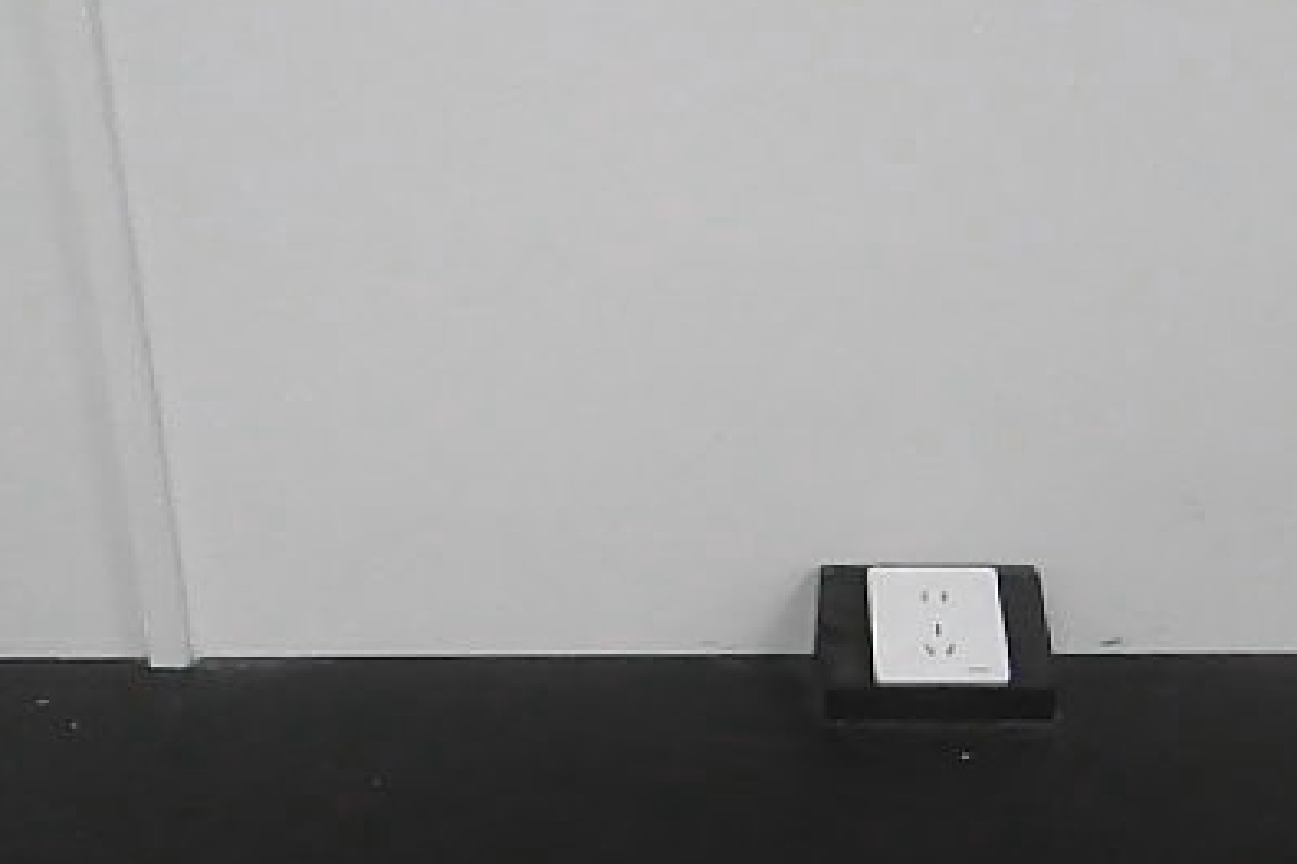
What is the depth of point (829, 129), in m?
0.962
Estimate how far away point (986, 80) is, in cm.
95.0
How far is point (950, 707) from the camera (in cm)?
101.1
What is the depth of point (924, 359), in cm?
101.7
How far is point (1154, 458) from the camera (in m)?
1.047
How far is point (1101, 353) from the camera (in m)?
1.016
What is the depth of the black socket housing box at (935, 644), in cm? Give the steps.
Edge pixels: (935, 563), (935, 724)
Real size ≈ 10.8 cm
Size in the image = 724 - 563 = 161 px
Focal length ≈ 1640 px
Distance = focal length * real size / size in the image = 1640 * 10.8 / 161 = 110.0 cm
